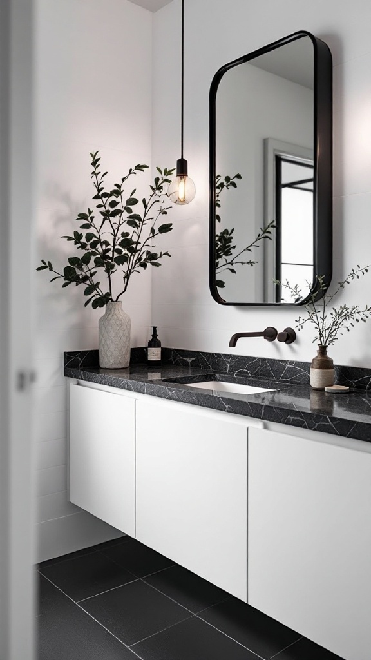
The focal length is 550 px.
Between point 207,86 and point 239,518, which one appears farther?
point 207,86

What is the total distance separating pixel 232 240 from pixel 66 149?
0.90 metres

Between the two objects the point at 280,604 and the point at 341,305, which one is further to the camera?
the point at 341,305

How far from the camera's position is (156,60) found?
113 inches

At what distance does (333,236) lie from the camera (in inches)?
80.6

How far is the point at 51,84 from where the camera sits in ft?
8.19

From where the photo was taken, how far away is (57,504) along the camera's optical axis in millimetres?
2578

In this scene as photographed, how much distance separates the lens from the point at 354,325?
1.97 metres

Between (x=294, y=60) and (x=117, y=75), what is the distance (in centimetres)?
103

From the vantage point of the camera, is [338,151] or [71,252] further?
[71,252]

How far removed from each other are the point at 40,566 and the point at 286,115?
2.18 m

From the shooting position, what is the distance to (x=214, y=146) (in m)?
2.46

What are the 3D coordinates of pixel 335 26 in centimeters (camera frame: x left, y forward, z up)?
(-55, 202, 112)

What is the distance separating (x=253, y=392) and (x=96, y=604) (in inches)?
39.9

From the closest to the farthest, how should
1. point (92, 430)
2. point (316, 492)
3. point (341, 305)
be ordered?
1. point (316, 492)
2. point (341, 305)
3. point (92, 430)

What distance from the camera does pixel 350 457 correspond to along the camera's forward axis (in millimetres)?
1398

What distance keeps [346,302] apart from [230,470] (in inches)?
29.6

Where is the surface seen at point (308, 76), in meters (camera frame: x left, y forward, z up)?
(-0.45, 2.02, 0.93)

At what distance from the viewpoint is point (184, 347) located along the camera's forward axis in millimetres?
2730

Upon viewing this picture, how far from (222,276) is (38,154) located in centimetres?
99

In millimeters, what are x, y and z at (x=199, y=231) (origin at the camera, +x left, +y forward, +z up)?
(-69, 2619, 472)

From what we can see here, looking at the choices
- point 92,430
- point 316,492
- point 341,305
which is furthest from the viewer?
point 92,430

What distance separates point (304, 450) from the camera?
151cm
